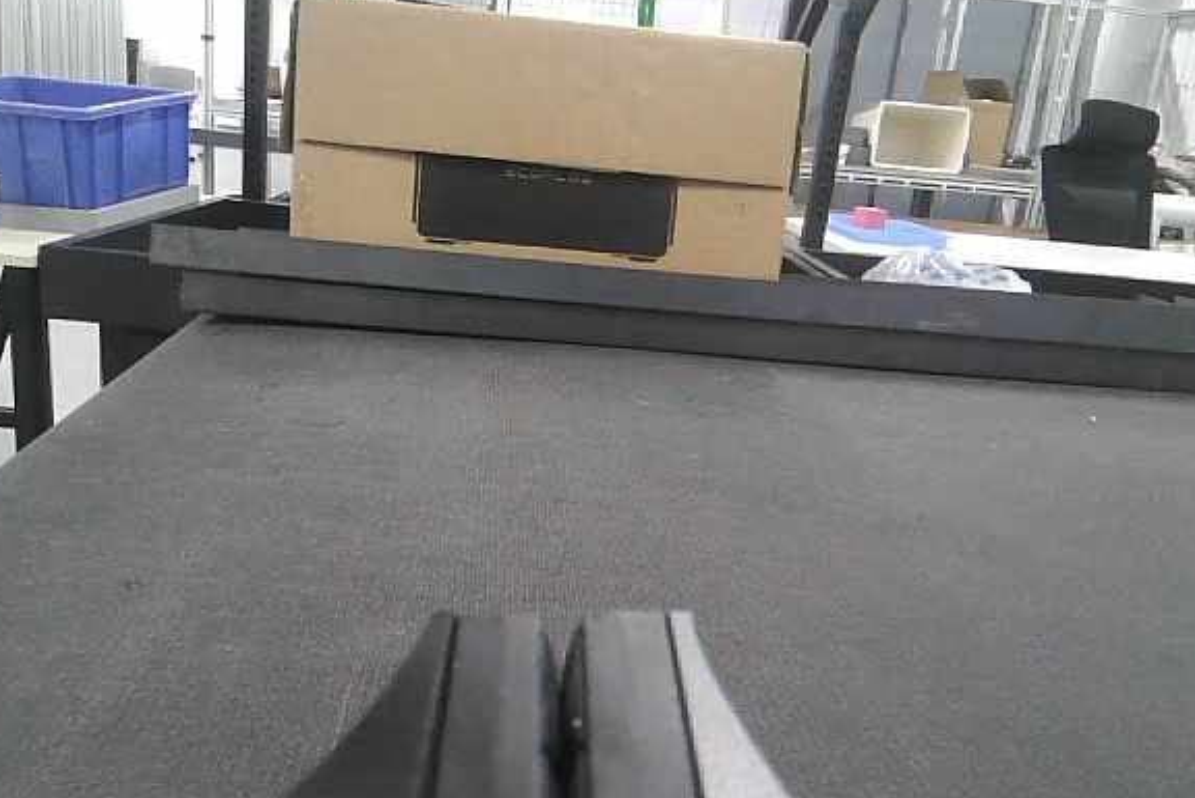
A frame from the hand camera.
Of the cardboard box at 535,135 and the blue bin at 42,139, the lower depth value goes to the cardboard box.
Side to side, the width of the cardboard box at 535,135 is about 208mm.
At full length, the cardboard box at 535,135 measures close to 459mm.
The z-distance from the camera to the belt at 773,498 is 623mm.
Between the blue bin at 42,139 and the belt at 773,498, the distance is 1208mm.
